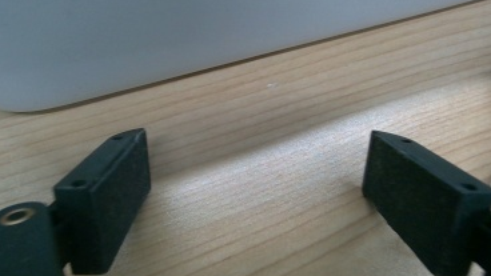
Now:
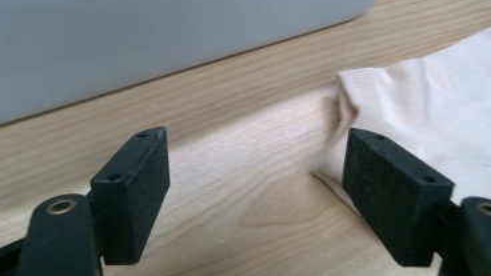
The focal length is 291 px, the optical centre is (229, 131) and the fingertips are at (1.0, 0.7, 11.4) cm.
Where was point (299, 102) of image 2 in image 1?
[458, 92]
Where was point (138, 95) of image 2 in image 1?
[250, 72]
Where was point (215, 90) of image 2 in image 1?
[345, 71]
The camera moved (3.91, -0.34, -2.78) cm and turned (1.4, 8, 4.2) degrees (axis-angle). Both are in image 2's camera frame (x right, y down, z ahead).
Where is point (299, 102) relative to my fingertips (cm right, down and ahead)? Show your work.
Same point in image 1: (458, 92)
Lens distortion: small
With the camera's turn undone = (458, 92) rotated by (-1.4, -8, -4.2) degrees = (395, 89)
Disparity in x = 395 - 299 = 96 px
Pixels from centre = 395 - 229 = 166 px
Depth = (focal length × move right - pixels from centre × move ahead) / disparity = (291 × 3.91 - 166 × (-2.78)) / 96 = (1137.81 - (-461.48)) / 96 = 1599.29 / 96 = 16.7 cm
Right of the camera = (x - centre x) × depth / focal length = (299 - 229) × 16.7 / 291 = 4.0 cm
Down from the camera = (y - centre y) × depth / focal length = (102 - 131) × 16.7 / 291 = -1.7 cm
From the fingertips = (right, down, depth) - fingertips = (4.0, -1.7, 16.7) - (1.0, 0.7, 11.4) = (3.0, -2.4, 5.3) cm
Would closing now pinch that exact spot? no
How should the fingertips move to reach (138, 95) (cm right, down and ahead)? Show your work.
Same point in image 1: (250, 72)
Lens distortion: small
With the camera's turn undone = (250, 72) rotated by (-1.4, -8, -4.2) degrees = (205, 79)
Disparity in x = 205 - 138 = 67 px
Pixels from centre = 205 - 229 = -24 px
Depth = (focal length × move right - pixels from centre × move ahead) / disparity = (291 × 3.91 - (-24) × (-2.78)) / 67 = (1137.81 - 66.72) / 67 = 1071.09 / 67 = 16.0 cm
Right of the camera = (x - centre x) × depth / focal length = (138 - 229) × 16.0 / 291 = -5.0 cm
Down from the camera = (y - centre y) × depth / focal length = (95 - 131) × 16.0 / 291 = -2.0 cm
From the fingertips = (right, down, depth) - fingertips = (-5.0, -2.0, 16.0) - (1.0, 0.7, 11.4) = (-6.0, -2.7, 4.6) cm
Would closing now pinch that exact spot? no
